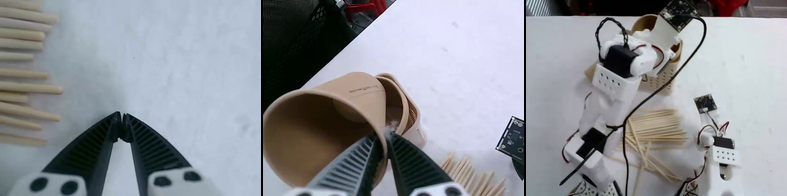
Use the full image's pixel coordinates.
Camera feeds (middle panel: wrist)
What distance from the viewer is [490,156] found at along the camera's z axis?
298mm

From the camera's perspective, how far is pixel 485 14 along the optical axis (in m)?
0.394

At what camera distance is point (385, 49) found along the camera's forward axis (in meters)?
0.419

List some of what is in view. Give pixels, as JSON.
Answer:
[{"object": "paper cup", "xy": [316, 126]}, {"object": "basket", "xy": [419, 136]}]

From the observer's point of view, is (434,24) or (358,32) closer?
(434,24)

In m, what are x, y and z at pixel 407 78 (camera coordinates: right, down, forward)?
(0.028, -0.040, 0.381)

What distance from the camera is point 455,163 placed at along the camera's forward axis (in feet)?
0.999

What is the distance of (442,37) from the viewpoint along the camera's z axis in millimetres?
397

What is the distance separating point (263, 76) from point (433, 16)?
0.523 meters

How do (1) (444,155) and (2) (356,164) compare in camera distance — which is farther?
(1) (444,155)

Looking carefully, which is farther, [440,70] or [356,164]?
[440,70]

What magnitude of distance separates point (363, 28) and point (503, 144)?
1.376 meters

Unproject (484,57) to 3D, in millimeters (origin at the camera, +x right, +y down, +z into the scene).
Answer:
(177, -78, 360)

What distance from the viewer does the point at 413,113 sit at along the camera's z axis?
0.197 meters

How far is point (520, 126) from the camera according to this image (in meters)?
0.182

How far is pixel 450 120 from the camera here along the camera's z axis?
13.06 inches

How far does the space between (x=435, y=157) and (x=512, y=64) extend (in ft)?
0.731

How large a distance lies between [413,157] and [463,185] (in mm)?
236
